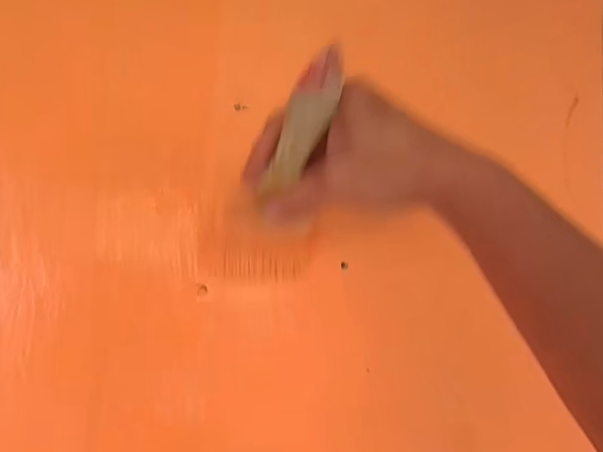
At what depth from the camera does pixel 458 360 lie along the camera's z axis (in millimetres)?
412

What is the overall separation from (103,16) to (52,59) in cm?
5.3

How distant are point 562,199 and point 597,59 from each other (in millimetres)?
155

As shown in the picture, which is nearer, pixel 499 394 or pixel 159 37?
pixel 159 37

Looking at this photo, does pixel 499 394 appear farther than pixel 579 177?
No

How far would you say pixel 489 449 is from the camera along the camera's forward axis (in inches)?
16.28

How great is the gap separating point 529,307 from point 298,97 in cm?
16.4

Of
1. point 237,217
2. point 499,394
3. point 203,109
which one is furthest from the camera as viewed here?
point 499,394

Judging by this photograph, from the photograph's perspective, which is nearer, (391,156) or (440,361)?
(391,156)

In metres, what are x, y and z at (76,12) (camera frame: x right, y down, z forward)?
(-0.167, -0.159, 0.340)

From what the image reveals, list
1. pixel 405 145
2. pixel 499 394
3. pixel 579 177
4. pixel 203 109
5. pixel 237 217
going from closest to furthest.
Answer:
pixel 405 145, pixel 237 217, pixel 203 109, pixel 499 394, pixel 579 177

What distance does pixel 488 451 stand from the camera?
0.413 meters

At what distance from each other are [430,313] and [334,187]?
19.8cm

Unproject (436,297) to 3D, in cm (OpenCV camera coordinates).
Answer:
(11.3, 6.1, 40.7)

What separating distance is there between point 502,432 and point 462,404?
0.040 m

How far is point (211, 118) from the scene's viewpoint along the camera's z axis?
0.358 meters

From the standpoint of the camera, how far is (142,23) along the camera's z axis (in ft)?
1.171

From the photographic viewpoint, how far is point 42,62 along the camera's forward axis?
1.058ft

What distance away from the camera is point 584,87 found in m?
0.502

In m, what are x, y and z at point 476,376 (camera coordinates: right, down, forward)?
(0.147, 0.127, 0.410)

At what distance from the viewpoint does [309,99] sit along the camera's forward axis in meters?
0.246

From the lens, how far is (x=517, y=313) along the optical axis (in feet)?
0.864

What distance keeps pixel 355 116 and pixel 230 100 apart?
0.470ft
